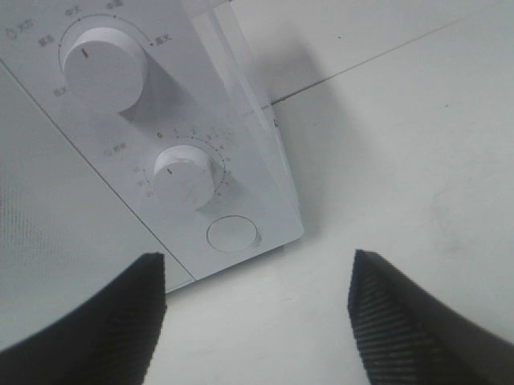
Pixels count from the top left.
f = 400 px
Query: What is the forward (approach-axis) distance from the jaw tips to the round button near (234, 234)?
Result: Approximately 149 millimeters.
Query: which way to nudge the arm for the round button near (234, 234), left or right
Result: Easy: left.
